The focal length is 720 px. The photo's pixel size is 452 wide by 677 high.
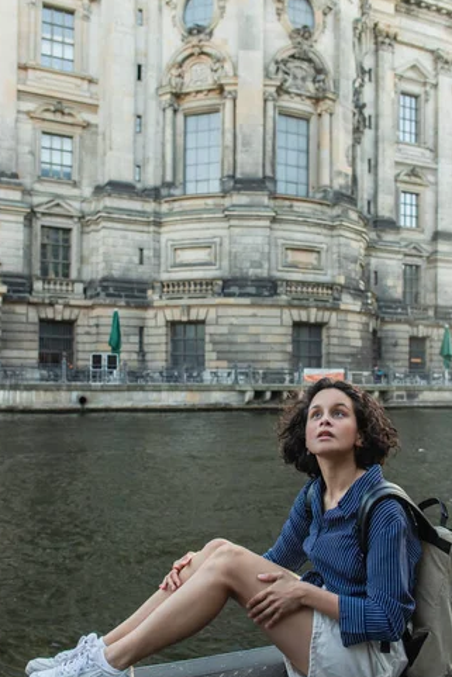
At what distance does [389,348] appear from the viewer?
38366 mm

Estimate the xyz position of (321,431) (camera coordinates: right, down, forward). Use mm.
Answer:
(396, 385, 2952)

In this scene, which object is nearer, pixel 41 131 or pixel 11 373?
pixel 11 373

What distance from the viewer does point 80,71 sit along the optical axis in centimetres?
3275

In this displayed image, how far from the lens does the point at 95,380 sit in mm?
27061

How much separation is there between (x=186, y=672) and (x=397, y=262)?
125 feet

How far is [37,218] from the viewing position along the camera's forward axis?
31394 millimetres

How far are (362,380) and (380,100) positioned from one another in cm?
1669

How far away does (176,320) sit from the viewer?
1222 inches

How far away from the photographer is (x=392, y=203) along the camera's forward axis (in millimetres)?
39793

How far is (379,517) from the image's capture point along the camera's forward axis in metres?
2.62

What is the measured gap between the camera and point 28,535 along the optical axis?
24.2 feet

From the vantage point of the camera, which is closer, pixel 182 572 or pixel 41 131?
pixel 182 572

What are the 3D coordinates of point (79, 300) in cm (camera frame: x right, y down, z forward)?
(-631, -163, 3113)

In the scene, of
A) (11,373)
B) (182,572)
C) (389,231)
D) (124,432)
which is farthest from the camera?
(389,231)

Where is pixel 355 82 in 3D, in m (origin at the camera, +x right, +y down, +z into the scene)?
(6.37, -12.57, 35.66)

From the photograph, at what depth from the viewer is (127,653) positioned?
275 cm

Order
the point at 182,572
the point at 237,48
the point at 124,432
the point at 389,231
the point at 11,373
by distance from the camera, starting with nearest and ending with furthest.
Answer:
the point at 182,572, the point at 124,432, the point at 11,373, the point at 237,48, the point at 389,231

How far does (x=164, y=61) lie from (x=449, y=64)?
1818 centimetres

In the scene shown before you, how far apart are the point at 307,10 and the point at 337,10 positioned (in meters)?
1.36

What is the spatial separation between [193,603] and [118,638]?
42 cm

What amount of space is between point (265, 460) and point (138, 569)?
707 centimetres
